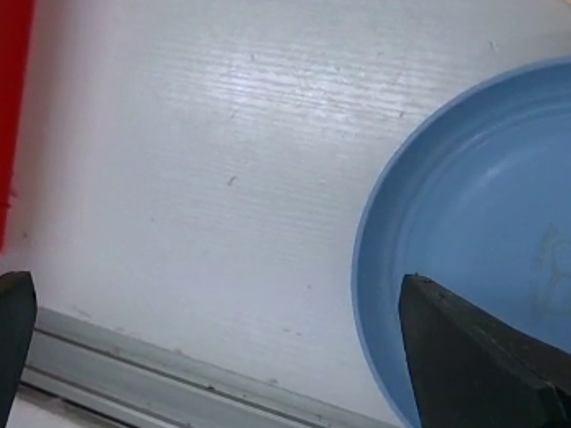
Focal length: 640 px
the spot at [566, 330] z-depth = 11.8 inches
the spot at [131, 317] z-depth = 15.5 inches
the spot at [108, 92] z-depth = 15.3 inches
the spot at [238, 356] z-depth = 14.5 inches
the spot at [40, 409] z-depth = 16.6 inches
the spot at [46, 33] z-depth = 15.9 inches
